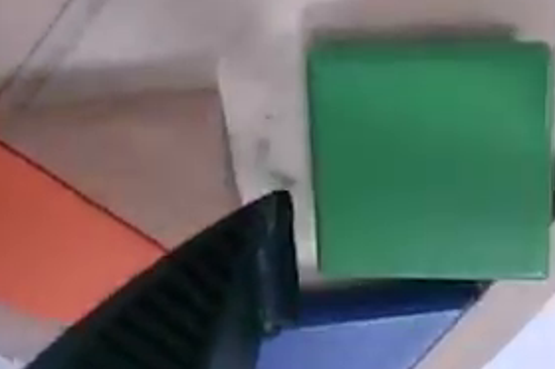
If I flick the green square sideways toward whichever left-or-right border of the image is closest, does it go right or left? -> Right.
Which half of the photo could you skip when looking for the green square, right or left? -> Left.
